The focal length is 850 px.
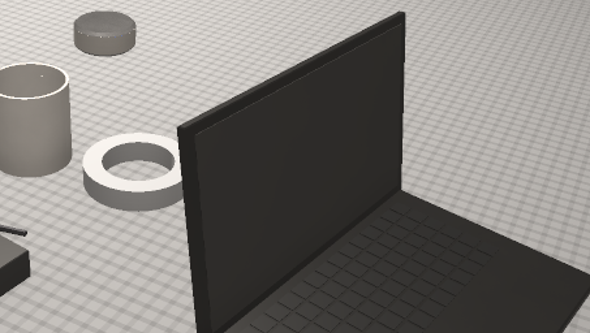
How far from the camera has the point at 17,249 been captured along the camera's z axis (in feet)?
2.376

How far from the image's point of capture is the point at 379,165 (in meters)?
0.846

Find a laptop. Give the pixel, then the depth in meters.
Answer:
(357,263), 0.786 meters

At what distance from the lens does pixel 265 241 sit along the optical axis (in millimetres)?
708

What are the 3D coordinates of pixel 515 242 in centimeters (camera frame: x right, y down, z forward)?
(21.2, 7.3, 84.0)

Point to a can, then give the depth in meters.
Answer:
(104,33), 1.111 meters

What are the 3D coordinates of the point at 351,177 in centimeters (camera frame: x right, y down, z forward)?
(5.2, 1.0, 80.4)

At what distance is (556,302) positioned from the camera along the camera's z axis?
2.527ft

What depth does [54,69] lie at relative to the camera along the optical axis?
34.89 inches

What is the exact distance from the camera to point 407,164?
967 millimetres

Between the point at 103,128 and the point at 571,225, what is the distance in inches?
20.48

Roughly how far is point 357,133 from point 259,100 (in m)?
0.165

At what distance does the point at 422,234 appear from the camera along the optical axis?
32.83 inches

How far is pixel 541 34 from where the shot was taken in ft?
4.382
